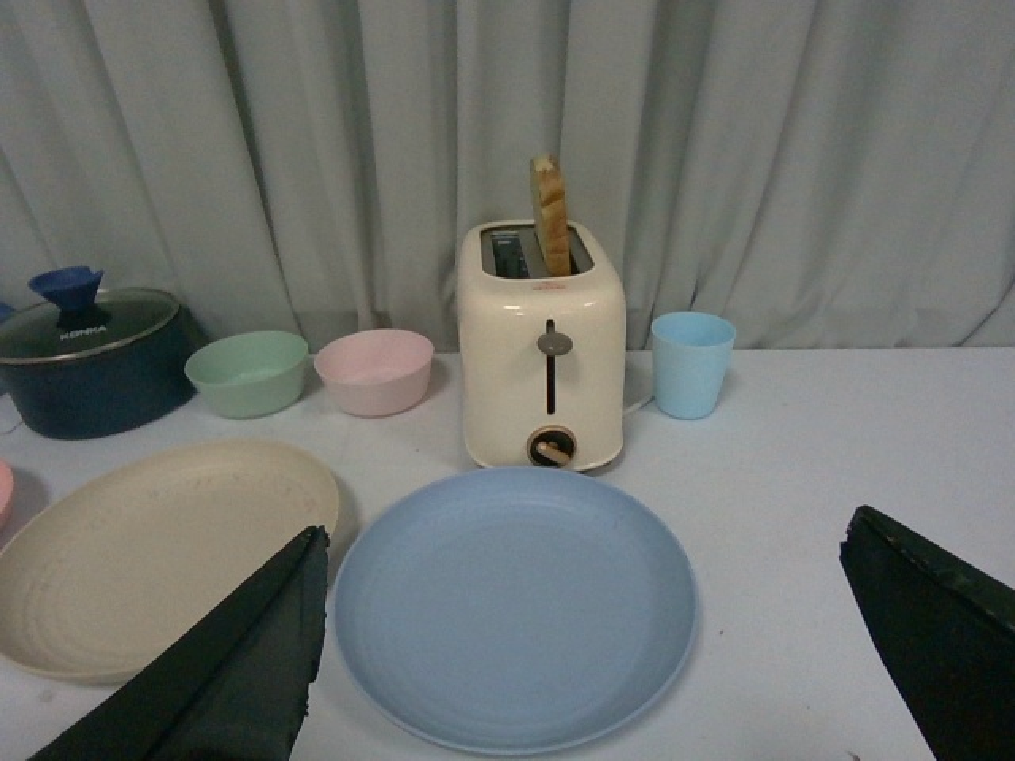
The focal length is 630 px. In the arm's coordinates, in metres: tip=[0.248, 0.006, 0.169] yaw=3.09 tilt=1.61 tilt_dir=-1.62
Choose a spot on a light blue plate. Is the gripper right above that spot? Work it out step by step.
Light blue plate: pixel (516, 606)
Where the gripper would land: below the picture
Offset right in the picture ≈ -0.011 m
Offset up in the picture ≈ 0.217 m
Picture right, in the arm's axes = (cos(yaw), sin(yaw)) = (cos(3.09), sin(3.09)) = (-0.999, 0.052)
Picture up, in the arm's axes = (-sin(yaw), cos(yaw)) = (-0.052, -0.999)
Move = offset right × picture right + offset up × picture up = -0.011 × (-0.999, 0.052) + 0.217 × (-0.052, -0.999) = (0.000, -0.217) m
New position = tip + move = (0.248, 0.006) + (0.000, -0.217) = (0.248, -0.211) m
Length of the move = √(0.000² + (-0.217)²) = 0.217 m
Lined up (within 0.02 m)? 0.217 ≥ 0.02, so no
